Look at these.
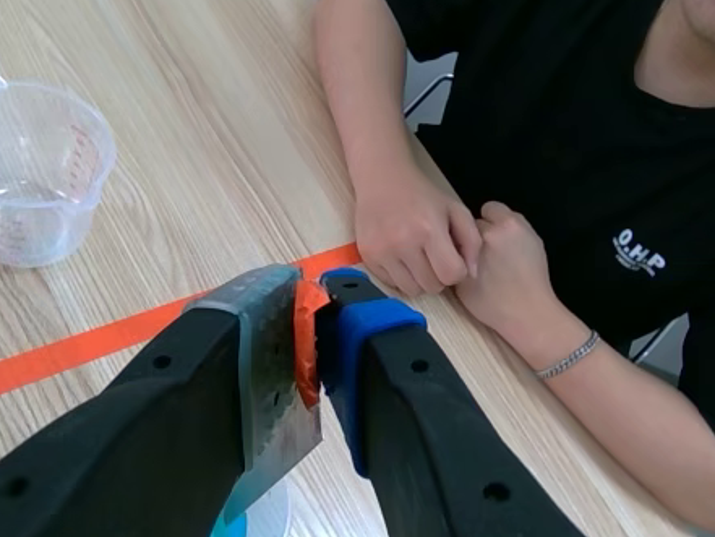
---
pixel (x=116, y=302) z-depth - 430 millimeters
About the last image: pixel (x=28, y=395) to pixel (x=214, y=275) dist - 151 millimeters
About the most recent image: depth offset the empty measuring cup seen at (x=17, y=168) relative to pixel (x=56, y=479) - 365 millimeters
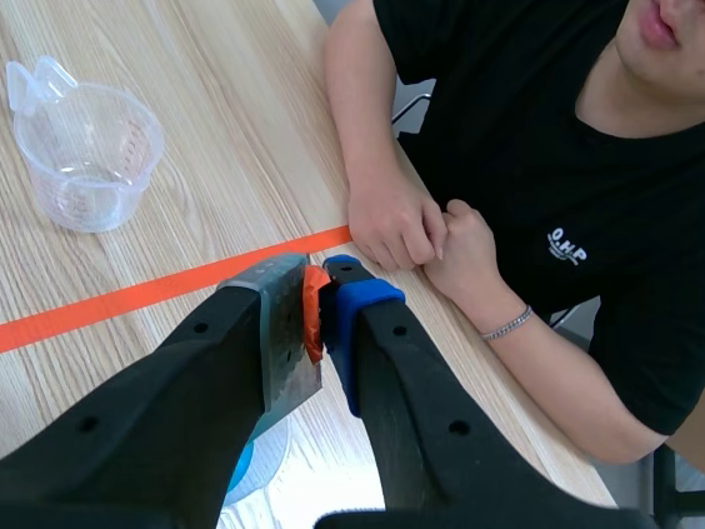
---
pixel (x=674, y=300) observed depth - 506 millimeters
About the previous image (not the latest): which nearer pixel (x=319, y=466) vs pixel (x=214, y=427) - pixel (x=214, y=427)
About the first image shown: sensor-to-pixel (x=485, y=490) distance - 68 millimeters
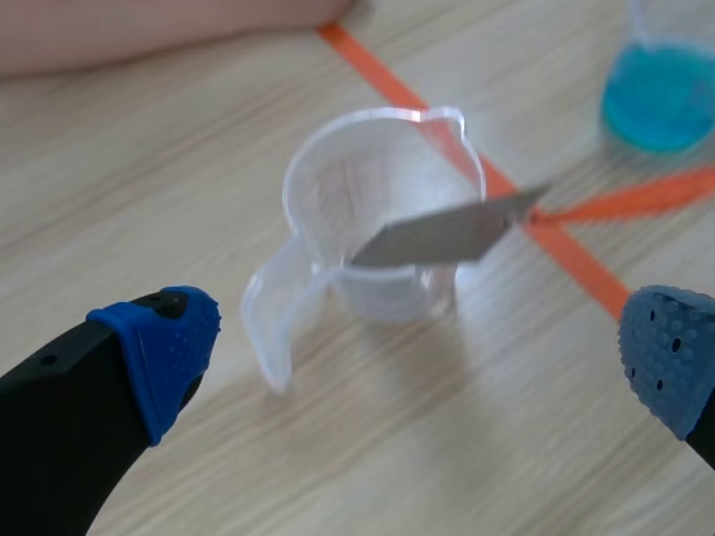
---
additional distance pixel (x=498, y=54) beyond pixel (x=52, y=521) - 326 millimeters
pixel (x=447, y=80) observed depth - 389 millimeters
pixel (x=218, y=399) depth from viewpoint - 282 millimeters
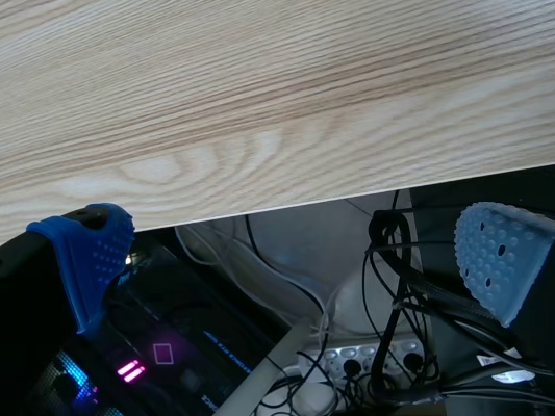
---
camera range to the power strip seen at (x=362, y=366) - 916 millimeters
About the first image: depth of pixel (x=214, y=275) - 475 millimeters
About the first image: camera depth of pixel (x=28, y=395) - 376 millimeters
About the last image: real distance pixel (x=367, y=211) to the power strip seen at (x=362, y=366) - 345 millimeters
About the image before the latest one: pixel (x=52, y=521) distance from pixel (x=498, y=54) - 413 millimeters
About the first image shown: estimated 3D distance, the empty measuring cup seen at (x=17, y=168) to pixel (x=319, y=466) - 288 millimeters
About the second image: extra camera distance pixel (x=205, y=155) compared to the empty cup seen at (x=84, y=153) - 81 millimeters
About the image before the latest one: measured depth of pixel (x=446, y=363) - 278 millimeters
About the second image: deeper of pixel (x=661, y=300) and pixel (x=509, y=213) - pixel (x=509, y=213)
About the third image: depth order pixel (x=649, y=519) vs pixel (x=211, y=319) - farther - pixel (x=649, y=519)
